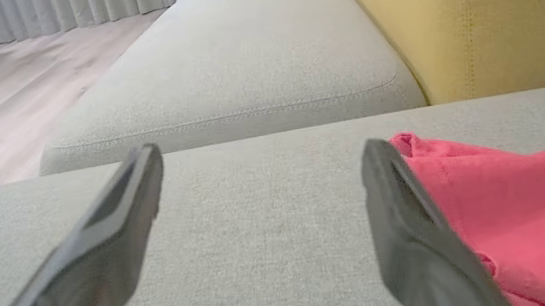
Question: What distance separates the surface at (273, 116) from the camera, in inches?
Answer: Somewhere near 25 inches.

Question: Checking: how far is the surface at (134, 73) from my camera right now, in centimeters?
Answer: The surface at (134, 73) sits about 83 centimeters away.

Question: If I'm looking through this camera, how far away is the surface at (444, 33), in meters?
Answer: The camera is 0.59 meters from the surface at (444, 33).

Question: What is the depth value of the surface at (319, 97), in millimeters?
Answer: 648 millimeters from the camera.

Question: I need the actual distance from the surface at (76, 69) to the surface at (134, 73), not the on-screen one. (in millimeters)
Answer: ~1927 millimeters

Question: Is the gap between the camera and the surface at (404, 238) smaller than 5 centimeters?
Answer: No.

